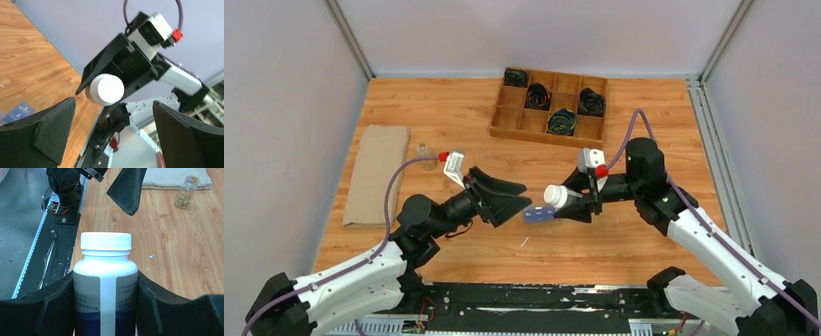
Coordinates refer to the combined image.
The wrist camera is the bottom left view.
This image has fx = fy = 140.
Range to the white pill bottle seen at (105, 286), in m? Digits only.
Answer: 0.088
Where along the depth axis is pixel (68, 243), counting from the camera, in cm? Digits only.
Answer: 42.8
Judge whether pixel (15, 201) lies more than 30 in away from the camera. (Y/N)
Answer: N
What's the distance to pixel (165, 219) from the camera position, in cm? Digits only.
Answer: 47.0
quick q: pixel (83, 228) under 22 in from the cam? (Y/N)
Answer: Y
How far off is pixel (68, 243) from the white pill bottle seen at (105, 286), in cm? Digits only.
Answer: 36.6
